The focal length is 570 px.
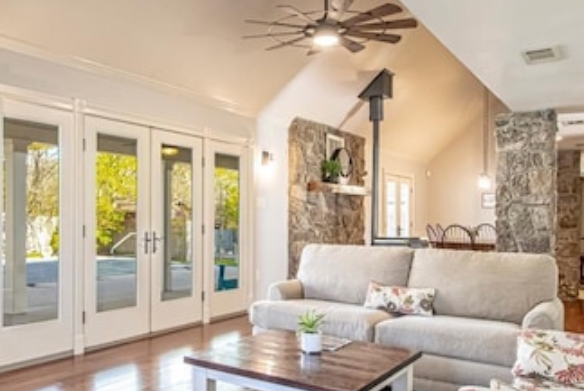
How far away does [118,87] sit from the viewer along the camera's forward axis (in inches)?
200

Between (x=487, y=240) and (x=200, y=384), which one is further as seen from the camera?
(x=487, y=240)

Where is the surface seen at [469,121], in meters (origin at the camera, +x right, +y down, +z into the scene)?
(3.22, -1.35, 11.10)

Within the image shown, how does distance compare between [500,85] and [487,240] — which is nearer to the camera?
[500,85]

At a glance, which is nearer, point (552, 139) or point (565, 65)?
point (565, 65)

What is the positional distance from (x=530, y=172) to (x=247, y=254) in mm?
3564

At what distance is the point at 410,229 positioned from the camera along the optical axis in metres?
11.1

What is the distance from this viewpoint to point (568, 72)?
5.26m

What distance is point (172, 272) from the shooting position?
573 cm

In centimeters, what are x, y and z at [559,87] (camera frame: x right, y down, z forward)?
(251, -102, 584)

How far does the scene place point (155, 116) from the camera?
5.49 metres

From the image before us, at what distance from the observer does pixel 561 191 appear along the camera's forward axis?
9.33 m

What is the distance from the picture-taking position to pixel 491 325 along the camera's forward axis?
3.77m

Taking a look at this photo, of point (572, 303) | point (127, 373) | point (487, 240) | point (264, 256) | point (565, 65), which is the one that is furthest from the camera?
point (487, 240)

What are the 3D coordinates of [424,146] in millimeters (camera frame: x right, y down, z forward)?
(2399, -884, 11007)

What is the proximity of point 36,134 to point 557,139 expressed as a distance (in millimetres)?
6122

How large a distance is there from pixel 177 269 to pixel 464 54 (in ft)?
10.9

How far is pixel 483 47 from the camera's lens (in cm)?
444

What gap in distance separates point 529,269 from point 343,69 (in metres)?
3.86

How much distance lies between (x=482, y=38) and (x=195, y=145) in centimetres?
301

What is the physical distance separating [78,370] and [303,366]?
221 cm

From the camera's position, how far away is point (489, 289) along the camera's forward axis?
413cm

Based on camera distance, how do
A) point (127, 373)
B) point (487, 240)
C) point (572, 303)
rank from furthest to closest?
point (487, 240) > point (572, 303) > point (127, 373)
